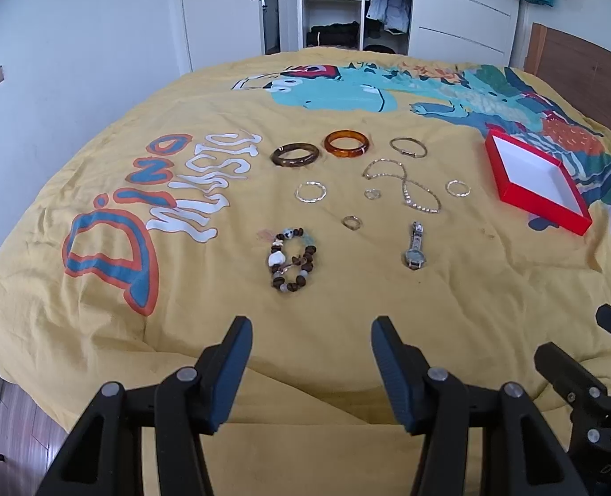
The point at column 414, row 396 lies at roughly 6.6 centimetres from the camera.
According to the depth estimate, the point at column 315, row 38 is 138.8 centimetres from the camera.
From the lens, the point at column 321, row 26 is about 135.8 centimetres away.
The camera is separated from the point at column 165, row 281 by 25.1 centimetres.
